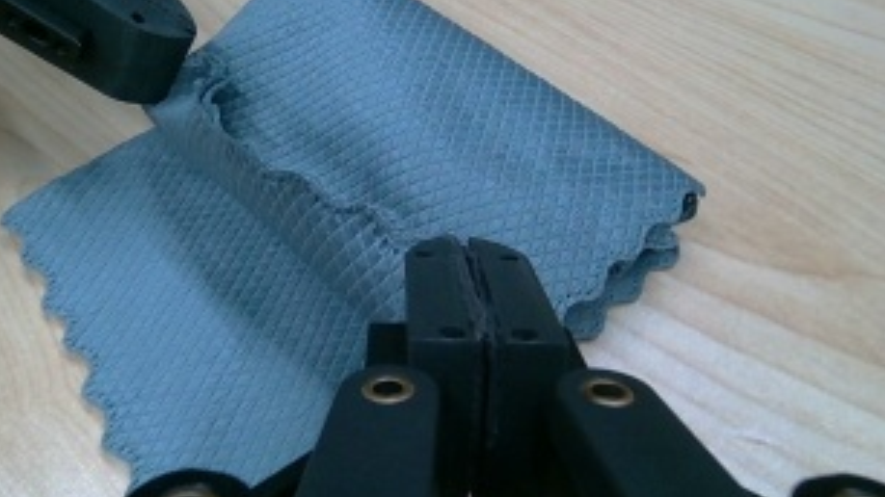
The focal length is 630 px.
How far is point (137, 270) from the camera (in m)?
0.15
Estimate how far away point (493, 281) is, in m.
0.09
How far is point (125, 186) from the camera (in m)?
0.16
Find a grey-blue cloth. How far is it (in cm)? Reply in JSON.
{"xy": [357, 134], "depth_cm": 13.6}
